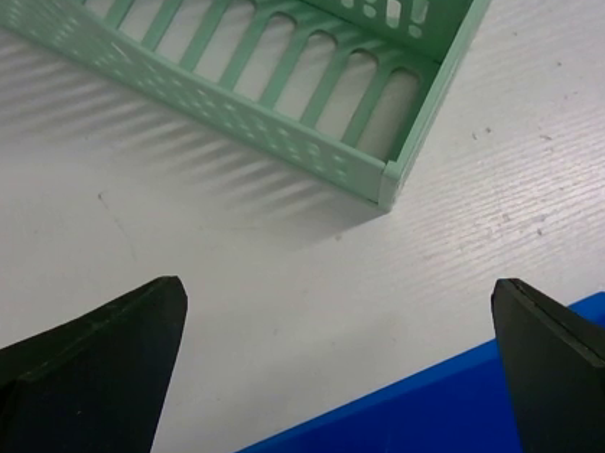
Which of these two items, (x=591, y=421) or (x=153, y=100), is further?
(x=153, y=100)

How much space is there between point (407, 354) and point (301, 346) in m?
0.052

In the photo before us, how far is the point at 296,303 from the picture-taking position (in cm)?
27.8

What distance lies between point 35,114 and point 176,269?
0.110m

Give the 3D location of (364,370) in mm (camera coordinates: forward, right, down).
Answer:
(270, 30, 69)

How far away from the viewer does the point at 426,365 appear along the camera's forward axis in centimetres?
26.7

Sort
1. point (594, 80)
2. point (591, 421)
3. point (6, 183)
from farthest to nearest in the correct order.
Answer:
point (6, 183) > point (594, 80) > point (591, 421)

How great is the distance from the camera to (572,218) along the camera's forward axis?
0.267 metres

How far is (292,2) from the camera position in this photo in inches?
11.46

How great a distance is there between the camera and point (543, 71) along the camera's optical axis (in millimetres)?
277

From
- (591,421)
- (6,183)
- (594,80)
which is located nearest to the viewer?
(591,421)

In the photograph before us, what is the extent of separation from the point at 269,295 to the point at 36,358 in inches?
7.40

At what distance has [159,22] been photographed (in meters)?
0.300

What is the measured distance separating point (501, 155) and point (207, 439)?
0.200 m

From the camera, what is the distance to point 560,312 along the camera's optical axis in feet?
0.356

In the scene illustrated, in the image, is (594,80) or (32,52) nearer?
(594,80)

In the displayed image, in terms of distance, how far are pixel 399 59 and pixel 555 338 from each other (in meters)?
0.211

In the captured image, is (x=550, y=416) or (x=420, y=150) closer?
(x=550, y=416)

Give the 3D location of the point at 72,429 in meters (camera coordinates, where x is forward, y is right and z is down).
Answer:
(0.098, -0.038, 0.034)

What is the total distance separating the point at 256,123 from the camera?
0.228 meters

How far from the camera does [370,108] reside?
28.2 cm

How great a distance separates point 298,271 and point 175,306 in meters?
0.135

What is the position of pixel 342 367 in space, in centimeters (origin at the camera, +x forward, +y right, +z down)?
(27.1, 2.0, 6.8)
